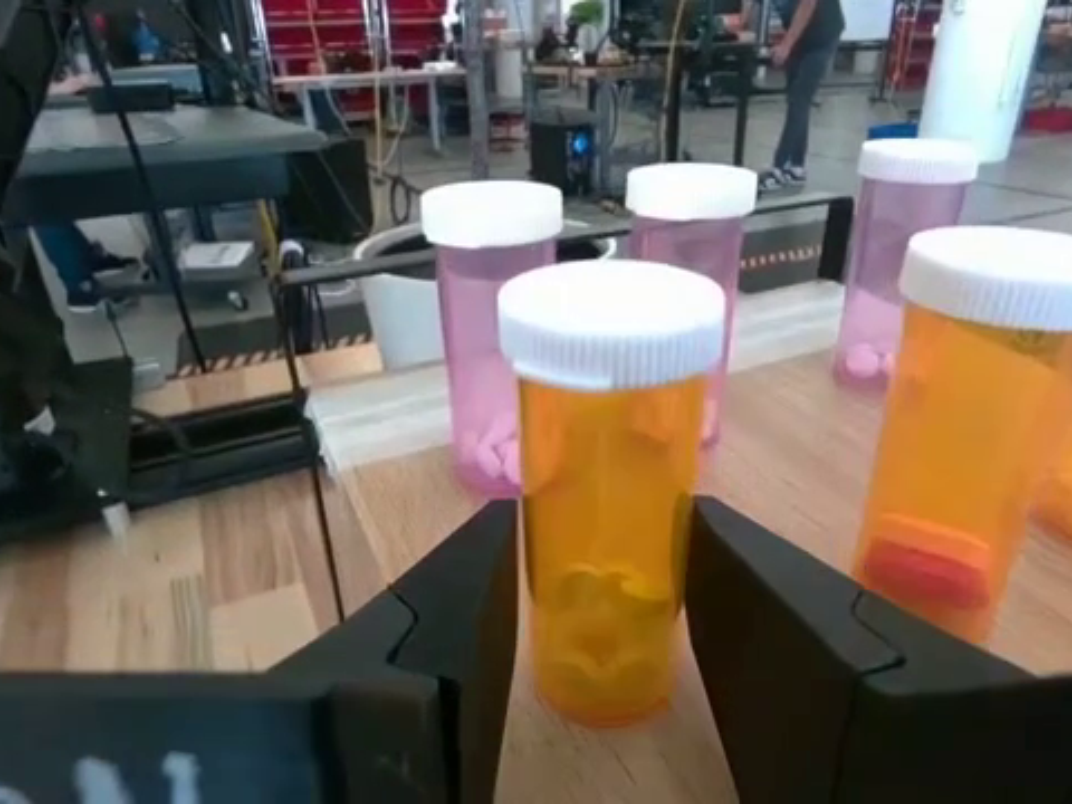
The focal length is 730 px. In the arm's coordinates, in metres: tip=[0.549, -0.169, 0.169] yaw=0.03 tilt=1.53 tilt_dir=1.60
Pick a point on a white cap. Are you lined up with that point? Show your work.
White cap: pixel (610, 329)
Spot straight below the gripper: (603, 527)
Offset right in the image ≈ 0.000 m
Offset up in the image ≈ -0.015 m (measured in the arm's xy plane; from this camera angle, the point appears above the landing spot)
Image right, in the arm's axes = (cos(yaw), sin(yaw)) = (cos(0.03), sin(0.03)) = (1.000, 0.030)
Image up, in the arm's axes = (-sin(yaw), cos(yaw)) = (-0.030, 1.000)
Move = offset right × image right + offset up × image up = 0.000 × (1.000, 0.030) + (-0.015) × (-0.030, 1.000) = (0.000, -0.015) m
New position = tip + move = (0.549, -0.169) + (0.000, -0.015) = (0.549, -0.184) m
Distance to move = √(0.000² + (-0.015)²) = 0.015 m
Lined up (within 0.02 m)? 0.015 < 0.02, so yes
